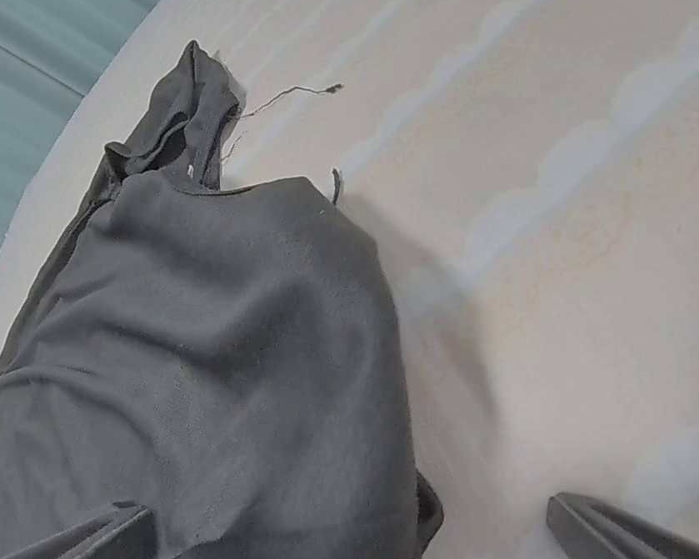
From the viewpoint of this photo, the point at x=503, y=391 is 10.2 cm away.
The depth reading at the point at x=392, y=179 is 15.6 cm.
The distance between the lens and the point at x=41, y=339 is 33.9 cm.
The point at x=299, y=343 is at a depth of 13.1 cm.
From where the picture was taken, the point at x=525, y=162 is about 12.2 cm away.
